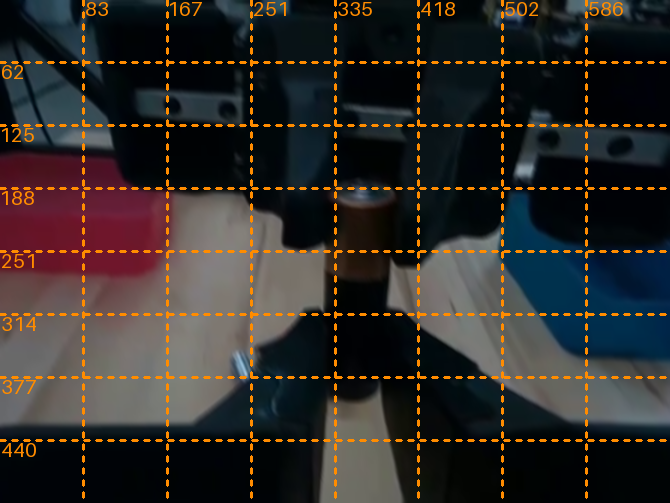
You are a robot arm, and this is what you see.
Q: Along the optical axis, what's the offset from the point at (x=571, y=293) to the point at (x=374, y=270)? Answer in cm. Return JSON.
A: {"answer_cm": -29.2}
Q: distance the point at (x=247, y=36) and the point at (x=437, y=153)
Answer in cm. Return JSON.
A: {"answer_cm": 6.4}
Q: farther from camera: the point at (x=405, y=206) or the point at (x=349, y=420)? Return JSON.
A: {"answer": "point at (x=349, y=420)"}
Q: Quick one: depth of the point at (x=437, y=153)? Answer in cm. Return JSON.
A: {"answer_cm": 10.1}
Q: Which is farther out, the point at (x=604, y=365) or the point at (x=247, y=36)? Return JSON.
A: {"answer": "point at (x=604, y=365)"}
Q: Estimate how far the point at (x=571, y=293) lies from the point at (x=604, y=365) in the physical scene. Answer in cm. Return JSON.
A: {"answer_cm": 6.6}
